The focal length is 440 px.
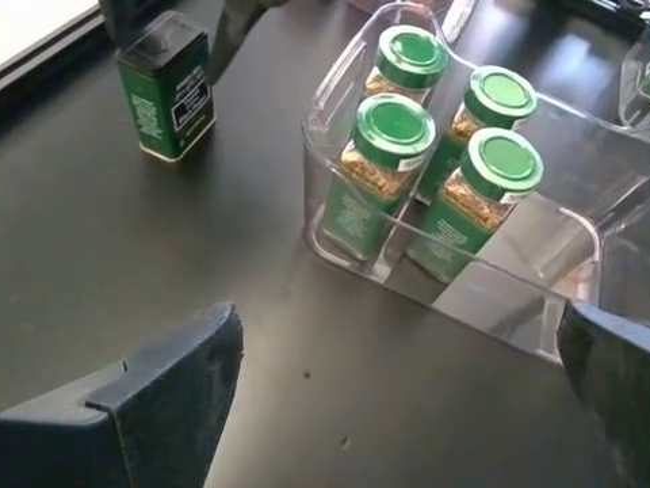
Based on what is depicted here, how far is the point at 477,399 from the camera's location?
0.912 ft

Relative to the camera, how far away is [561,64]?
0.490 m

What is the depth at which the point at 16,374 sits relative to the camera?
251mm

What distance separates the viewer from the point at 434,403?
10.77 inches

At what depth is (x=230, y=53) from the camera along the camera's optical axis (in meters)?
0.260

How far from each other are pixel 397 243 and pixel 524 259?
0.469ft

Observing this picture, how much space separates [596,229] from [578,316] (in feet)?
1.062

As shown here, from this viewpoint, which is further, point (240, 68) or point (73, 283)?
point (240, 68)

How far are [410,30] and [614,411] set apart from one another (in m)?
0.255

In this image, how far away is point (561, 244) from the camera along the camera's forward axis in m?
0.352

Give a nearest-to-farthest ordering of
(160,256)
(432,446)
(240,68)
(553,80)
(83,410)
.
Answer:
(83,410), (432,446), (160,256), (240,68), (553,80)

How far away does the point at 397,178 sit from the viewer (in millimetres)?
242

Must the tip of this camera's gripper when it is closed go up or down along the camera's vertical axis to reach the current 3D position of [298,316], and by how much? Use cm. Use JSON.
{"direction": "down", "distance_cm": 2.8}

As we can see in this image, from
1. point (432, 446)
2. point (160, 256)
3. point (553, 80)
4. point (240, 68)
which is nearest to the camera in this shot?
point (432, 446)

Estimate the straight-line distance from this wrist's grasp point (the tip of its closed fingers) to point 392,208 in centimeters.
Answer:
16.2

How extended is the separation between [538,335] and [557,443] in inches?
2.74

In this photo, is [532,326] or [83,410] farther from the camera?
[532,326]

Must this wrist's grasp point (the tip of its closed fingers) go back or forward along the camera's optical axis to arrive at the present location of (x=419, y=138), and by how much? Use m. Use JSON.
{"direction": "forward", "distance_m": 0.123}

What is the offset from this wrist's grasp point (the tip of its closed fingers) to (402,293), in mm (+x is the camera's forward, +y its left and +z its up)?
(198, -36, -15)

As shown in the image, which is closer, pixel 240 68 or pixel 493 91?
pixel 493 91

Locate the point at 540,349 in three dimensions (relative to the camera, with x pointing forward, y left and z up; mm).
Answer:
(295, -152, -74)

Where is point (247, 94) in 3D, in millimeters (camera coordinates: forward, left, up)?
(387, 67, 130)

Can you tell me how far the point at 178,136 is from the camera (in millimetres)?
321

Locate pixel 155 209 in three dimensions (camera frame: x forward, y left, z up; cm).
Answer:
(31.7, 11.8, 2.4)

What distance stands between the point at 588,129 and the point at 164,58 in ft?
0.980

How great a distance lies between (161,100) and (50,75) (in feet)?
0.458

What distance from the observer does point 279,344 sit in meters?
0.280
